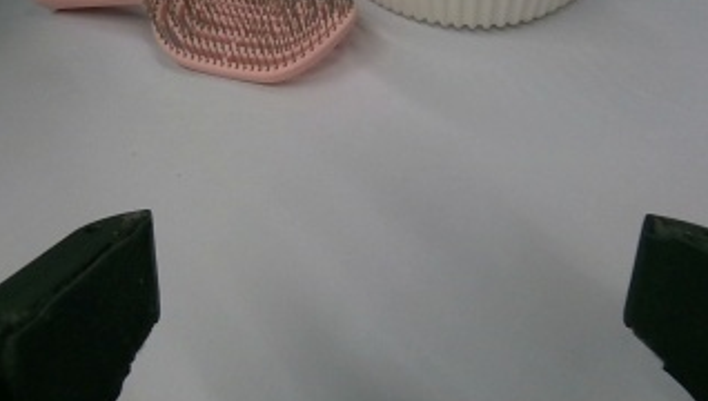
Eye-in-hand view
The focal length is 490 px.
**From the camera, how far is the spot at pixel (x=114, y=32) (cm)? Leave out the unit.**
28.8

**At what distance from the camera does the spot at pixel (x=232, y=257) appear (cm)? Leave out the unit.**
18.2

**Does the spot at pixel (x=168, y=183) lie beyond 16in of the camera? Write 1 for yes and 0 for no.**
0

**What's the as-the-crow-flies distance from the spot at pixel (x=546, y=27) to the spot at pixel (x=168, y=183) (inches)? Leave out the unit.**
7.9

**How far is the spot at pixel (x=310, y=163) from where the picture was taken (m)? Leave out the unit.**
0.207

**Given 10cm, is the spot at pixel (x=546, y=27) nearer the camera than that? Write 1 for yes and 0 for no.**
0

